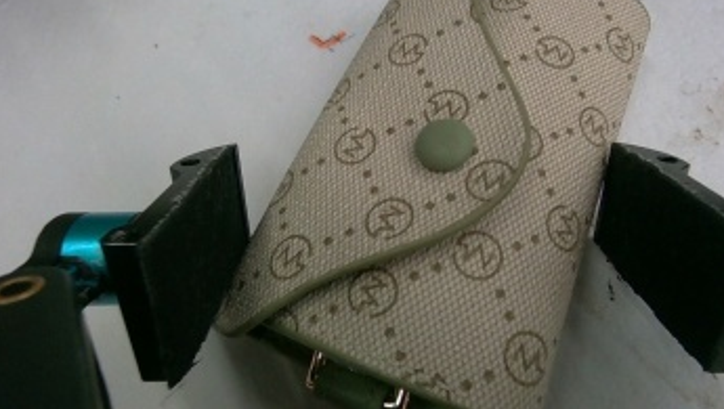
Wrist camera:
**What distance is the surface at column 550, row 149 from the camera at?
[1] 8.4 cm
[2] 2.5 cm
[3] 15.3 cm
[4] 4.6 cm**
1

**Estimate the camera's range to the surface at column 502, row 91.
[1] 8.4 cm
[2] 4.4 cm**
1

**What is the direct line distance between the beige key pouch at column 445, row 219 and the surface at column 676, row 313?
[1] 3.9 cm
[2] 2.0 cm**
1

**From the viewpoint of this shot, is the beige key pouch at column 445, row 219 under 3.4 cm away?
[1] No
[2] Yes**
1

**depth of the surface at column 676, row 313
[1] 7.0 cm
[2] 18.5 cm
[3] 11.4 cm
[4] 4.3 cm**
1

